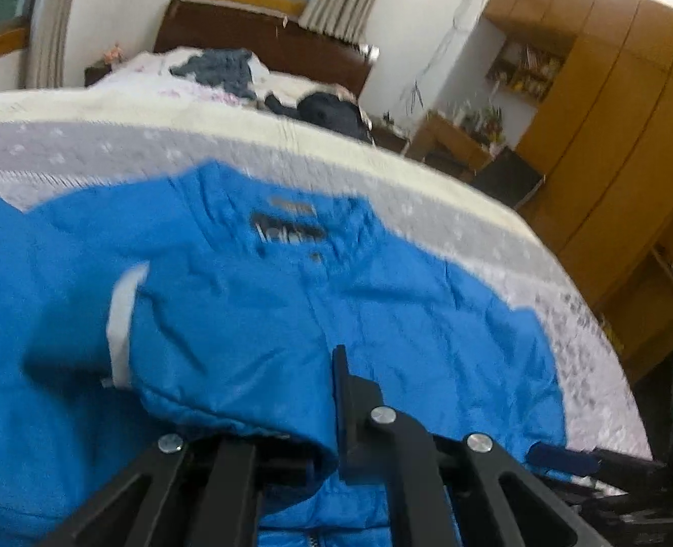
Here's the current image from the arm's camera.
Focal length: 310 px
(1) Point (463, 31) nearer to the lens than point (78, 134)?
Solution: No.
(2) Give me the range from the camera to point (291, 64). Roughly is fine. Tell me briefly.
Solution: Close to 207 cm.
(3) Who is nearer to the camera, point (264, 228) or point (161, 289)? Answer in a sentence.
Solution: The nearer one is point (161, 289).
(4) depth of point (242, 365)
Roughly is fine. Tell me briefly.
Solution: Maybe 8 cm.
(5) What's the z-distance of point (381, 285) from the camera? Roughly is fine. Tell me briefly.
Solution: Depth: 25 cm.
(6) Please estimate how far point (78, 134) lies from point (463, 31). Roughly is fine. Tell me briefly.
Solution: Straight line: 313 cm.
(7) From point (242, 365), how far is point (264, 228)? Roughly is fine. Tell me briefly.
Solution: Just about 19 cm.
